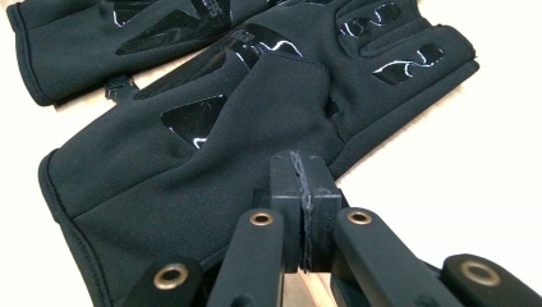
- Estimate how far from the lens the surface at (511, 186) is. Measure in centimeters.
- approximately 11.4 centimeters
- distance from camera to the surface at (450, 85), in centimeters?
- approximately 13.4 centimeters
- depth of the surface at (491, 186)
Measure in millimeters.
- approximately 115 millimeters
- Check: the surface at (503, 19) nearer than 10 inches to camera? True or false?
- true
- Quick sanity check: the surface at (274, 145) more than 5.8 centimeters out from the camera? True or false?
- true
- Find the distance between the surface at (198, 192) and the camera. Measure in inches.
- approximately 4.4 inches
